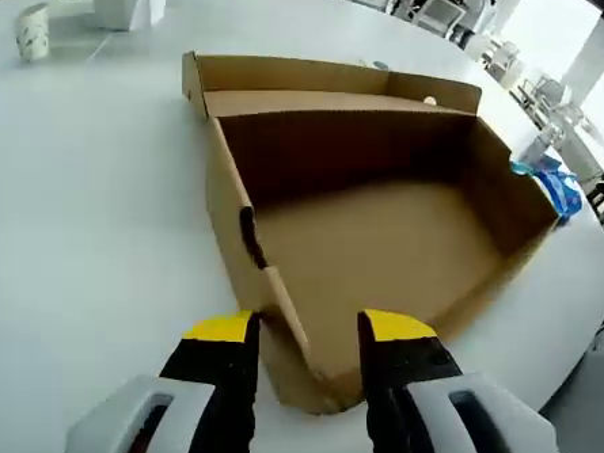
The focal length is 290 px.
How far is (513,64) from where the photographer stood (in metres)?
2.99

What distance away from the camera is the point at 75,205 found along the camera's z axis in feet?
0.58

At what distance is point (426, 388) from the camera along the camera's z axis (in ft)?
0.20

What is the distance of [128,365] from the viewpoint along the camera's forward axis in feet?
0.46

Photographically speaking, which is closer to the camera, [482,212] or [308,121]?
[308,121]

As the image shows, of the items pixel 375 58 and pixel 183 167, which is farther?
pixel 375 58

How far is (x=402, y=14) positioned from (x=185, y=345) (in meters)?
3.50

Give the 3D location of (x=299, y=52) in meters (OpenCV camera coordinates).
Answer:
(-0.006, -0.284, 0.408)

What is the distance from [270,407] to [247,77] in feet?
1.00

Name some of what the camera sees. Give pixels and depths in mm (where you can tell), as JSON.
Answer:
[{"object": "white table", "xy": [44, 204]}, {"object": "open brown shoe box", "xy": [369, 244], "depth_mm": 236}, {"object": "paper cup", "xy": [33, 33]}]

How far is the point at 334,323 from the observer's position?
0.19m

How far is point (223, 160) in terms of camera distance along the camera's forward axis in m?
0.13

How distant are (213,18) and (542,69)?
5252 millimetres

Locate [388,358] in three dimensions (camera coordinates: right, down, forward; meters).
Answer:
(0.026, 0.042, 0.079)

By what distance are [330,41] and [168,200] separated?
0.46 meters

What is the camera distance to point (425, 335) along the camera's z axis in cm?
8.7

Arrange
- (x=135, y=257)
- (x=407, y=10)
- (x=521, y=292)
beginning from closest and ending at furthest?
(x=135, y=257) < (x=521, y=292) < (x=407, y=10)

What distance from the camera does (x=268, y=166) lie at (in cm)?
20.4
